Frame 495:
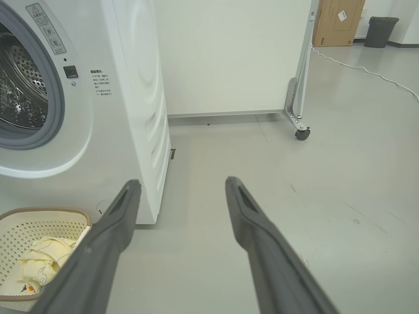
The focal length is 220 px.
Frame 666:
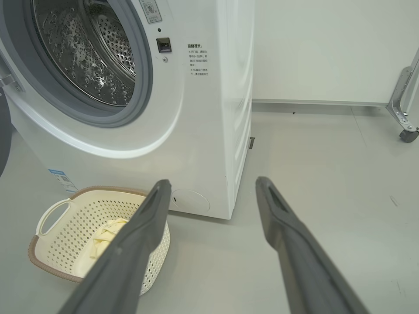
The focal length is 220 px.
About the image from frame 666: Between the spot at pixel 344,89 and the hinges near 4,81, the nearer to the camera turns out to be the hinges near 4,81.
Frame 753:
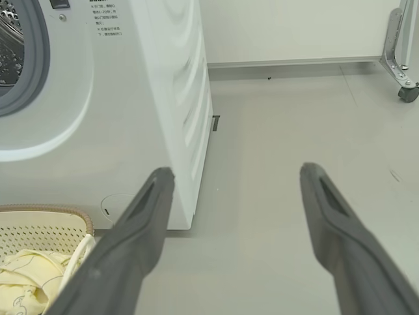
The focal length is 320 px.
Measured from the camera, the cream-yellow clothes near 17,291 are 513 millimeters away.
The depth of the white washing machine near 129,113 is 463 millimeters.
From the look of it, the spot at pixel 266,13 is 942 millimeters from the camera.
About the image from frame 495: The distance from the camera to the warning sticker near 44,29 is 318 millimeters.
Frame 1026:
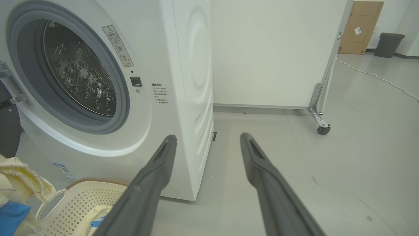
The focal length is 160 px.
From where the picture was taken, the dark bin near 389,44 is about 2051 millimeters away.
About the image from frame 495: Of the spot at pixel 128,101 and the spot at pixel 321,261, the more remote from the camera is the spot at pixel 321,261.
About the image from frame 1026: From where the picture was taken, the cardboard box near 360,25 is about 2066 millimeters away.
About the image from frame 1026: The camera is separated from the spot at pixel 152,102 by 351 millimeters.
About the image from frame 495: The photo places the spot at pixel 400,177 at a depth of 801 millimeters.
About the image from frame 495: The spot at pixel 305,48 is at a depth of 959 millimeters.
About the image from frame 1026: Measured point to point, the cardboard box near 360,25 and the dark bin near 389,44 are 480 millimeters apart.
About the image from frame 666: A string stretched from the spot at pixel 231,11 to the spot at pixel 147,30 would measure 133 millimeters.
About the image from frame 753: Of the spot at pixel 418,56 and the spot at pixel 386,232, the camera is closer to the spot at pixel 386,232.
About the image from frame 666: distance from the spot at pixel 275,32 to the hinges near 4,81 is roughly 827 millimeters
